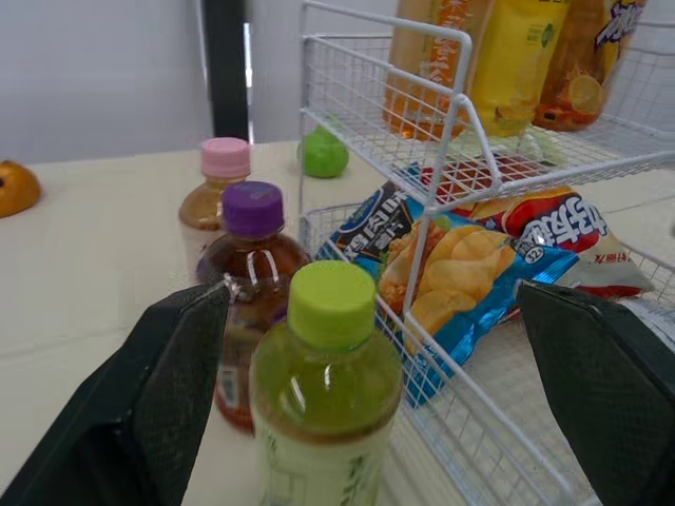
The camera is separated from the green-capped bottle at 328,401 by 0.141 m.
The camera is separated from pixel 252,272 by 0.200 m.
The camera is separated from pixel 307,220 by 0.395 m.
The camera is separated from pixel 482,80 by 0.283 m.
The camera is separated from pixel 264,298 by 0.203 m.
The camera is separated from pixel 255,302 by 0.202 m.
